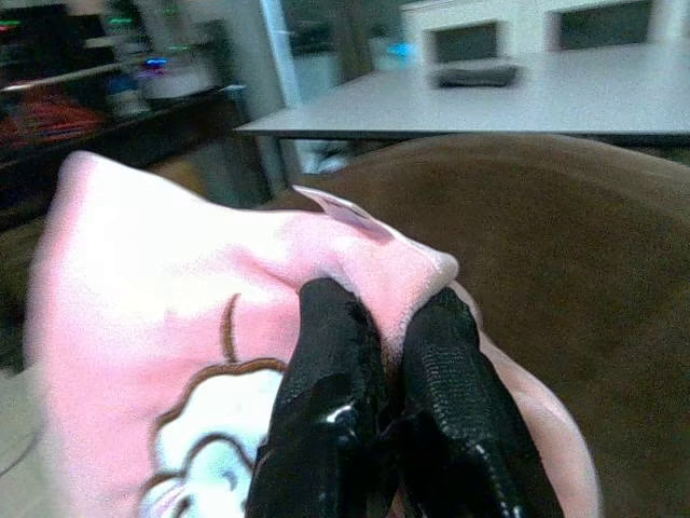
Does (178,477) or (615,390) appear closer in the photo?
(178,477)

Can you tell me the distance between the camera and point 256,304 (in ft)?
0.38

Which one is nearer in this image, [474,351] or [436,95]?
[474,351]

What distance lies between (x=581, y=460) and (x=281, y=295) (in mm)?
77

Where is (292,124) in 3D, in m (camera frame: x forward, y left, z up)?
(0.983, 0.116, 0.293)

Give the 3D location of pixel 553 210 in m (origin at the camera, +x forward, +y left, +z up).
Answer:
(0.508, -0.244, 0.051)

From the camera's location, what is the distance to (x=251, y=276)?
0.397 ft

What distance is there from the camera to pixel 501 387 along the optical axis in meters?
0.06

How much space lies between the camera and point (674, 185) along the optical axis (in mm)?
442

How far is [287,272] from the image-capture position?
11.3 centimetres

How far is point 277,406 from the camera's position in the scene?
64 millimetres

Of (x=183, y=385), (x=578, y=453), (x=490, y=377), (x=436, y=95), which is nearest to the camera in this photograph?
(x=490, y=377)

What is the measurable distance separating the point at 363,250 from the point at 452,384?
0.04m

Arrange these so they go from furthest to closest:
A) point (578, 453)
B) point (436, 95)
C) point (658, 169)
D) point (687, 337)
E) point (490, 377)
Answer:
point (436, 95)
point (658, 169)
point (687, 337)
point (578, 453)
point (490, 377)

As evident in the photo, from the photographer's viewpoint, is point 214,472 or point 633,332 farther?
point 633,332

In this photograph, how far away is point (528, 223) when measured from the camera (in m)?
0.53

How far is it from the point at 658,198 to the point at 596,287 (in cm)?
10.7

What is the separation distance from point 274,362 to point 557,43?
50.72 inches

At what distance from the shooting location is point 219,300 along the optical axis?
0.12 metres

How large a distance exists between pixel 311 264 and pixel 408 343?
0.134 feet

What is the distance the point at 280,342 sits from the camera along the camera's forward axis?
10.8cm

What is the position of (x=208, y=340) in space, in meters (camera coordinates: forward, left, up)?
(0.121, 0.038, -0.024)

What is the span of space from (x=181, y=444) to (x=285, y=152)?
1.04 metres
